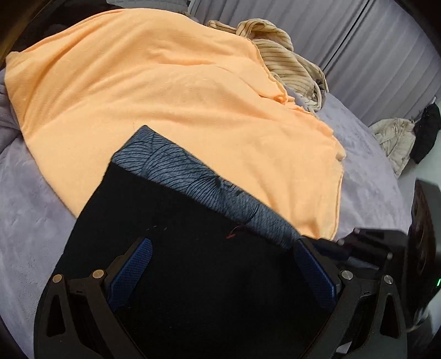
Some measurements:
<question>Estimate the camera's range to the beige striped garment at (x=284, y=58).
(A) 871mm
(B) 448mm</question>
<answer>B</answer>
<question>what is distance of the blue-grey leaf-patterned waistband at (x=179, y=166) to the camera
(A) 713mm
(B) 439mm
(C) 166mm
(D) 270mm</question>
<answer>C</answer>
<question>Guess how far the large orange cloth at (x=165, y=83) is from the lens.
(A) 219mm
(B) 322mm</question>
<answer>A</answer>
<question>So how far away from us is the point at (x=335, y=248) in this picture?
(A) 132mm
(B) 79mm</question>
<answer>A</answer>
